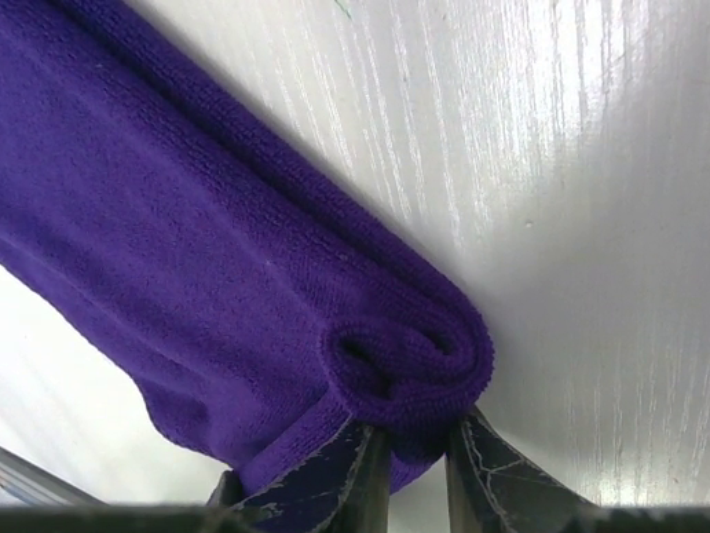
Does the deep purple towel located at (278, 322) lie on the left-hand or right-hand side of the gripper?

To line up with the deep purple towel located at (278, 322), the gripper must shift left.

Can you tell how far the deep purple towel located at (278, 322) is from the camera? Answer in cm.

The distance from the camera to the deep purple towel located at (278, 322) is 16.1 centimetres.

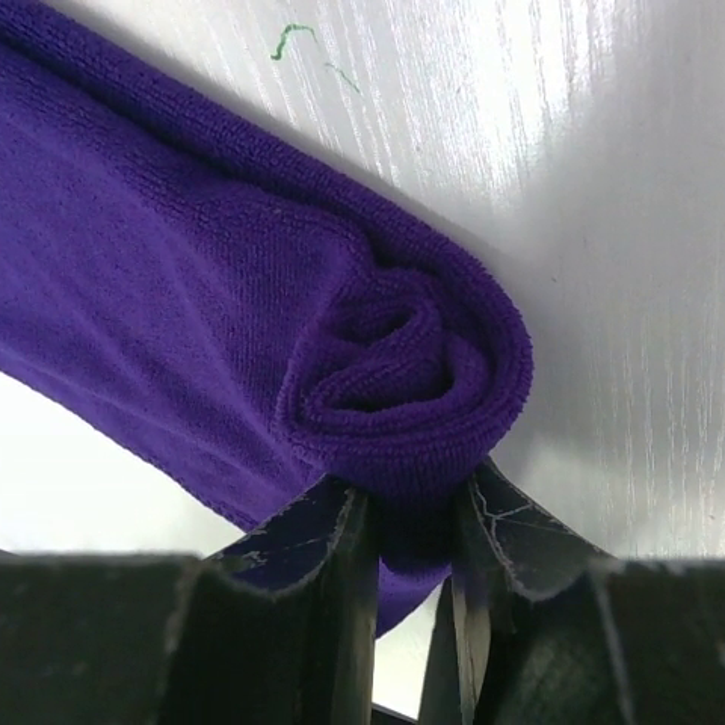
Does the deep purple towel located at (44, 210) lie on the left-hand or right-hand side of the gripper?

To line up with the deep purple towel located at (44, 210), the gripper must shift left.

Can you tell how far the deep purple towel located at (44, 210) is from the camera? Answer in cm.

The distance from the camera to the deep purple towel located at (44, 210) is 16.1 centimetres.

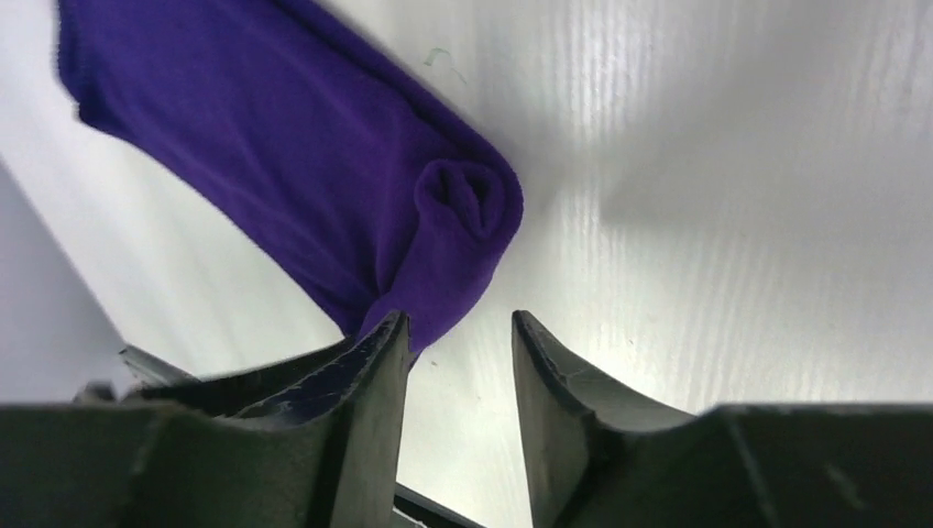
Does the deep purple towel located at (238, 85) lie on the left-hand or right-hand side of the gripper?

To line up with the deep purple towel located at (238, 85), the gripper must shift left.

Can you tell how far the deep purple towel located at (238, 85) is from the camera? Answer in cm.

The distance from the camera to the deep purple towel located at (238, 85) is 21.8 centimetres.

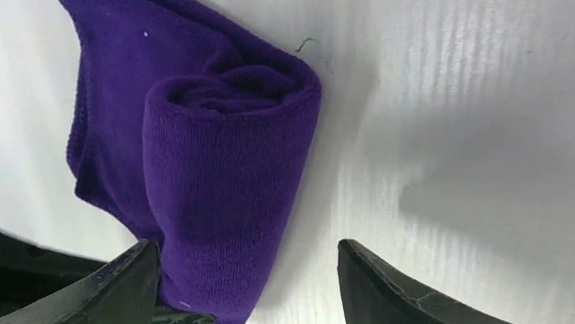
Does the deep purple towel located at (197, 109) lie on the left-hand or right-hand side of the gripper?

To line up with the deep purple towel located at (197, 109), the gripper must shift left.

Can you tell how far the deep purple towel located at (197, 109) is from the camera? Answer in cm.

The distance from the camera to the deep purple towel located at (197, 109) is 14.4 centimetres.

